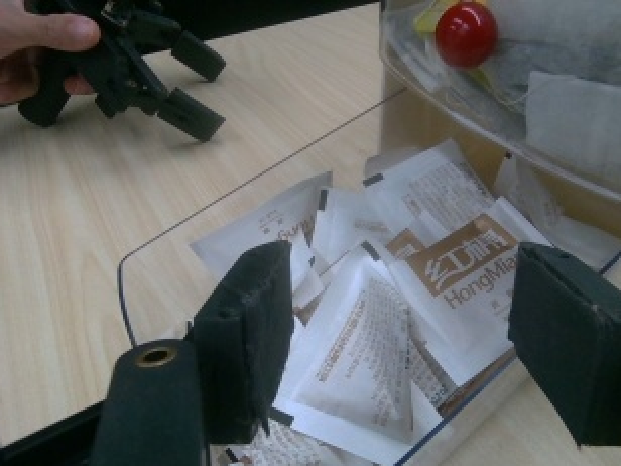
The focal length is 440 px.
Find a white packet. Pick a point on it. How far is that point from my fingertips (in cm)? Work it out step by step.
Where the fingertips would meet: pixel (396, 267), depth ≈ 11.2 cm
White packet: pixel (432, 184), depth ≈ 19.5 cm
Forward = object depth - fingertip depth = 19.5 - 11.2 = 8.3 cm
Right of the fingertips ≈ 2.2 cm
Down from the fingertips ≈ -3.2 cm
Total distance = sqrt(forward^2 + right^2 + down^2) = sqrt(8.3^2 + 2.2^2 + (-3.2)^2) = 9.2 cm
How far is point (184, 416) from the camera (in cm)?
5.3
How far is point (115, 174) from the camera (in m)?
0.29
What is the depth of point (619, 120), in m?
0.11
